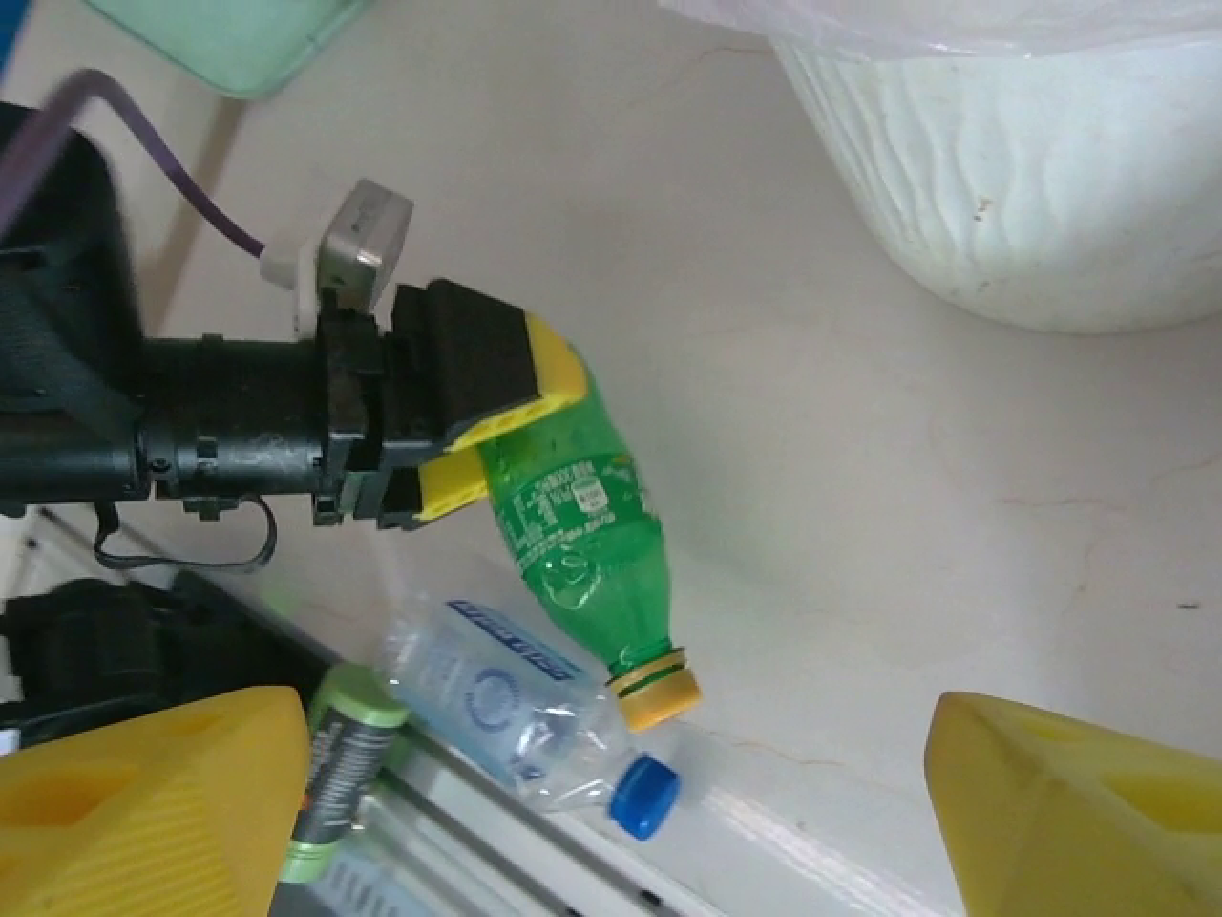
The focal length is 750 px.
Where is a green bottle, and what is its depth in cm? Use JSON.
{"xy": [579, 524], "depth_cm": 28.3}
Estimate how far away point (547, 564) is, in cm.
28.5
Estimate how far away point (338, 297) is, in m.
0.299
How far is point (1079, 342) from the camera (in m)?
0.310
